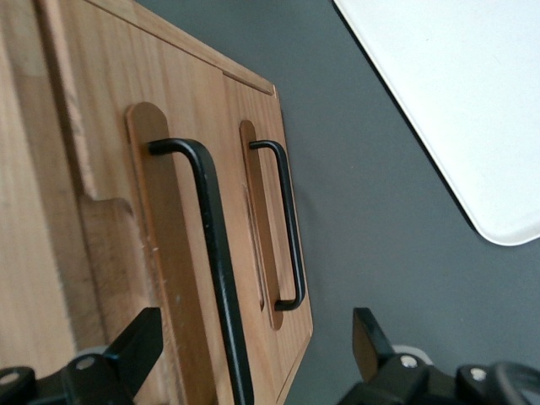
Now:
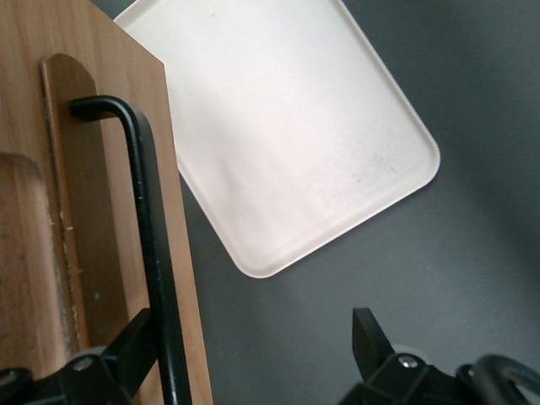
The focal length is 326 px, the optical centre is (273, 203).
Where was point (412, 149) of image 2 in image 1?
out of view
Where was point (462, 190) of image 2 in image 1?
out of view
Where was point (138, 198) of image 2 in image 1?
moved
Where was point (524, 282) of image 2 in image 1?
out of view
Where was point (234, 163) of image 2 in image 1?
[478, 117]
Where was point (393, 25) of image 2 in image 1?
out of view
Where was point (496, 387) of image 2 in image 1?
on the gripper
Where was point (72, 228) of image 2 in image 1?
moved
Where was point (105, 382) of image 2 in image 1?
on the gripper
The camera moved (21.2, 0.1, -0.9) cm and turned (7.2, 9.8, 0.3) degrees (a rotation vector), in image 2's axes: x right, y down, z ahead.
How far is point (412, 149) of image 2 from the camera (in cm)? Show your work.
In image 1: out of view, so can't triangulate
Depth by eye ≈ 37.3 cm
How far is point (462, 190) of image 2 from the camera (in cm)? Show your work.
In image 1: out of view, so can't triangulate
Depth by eye ≈ 36.6 cm
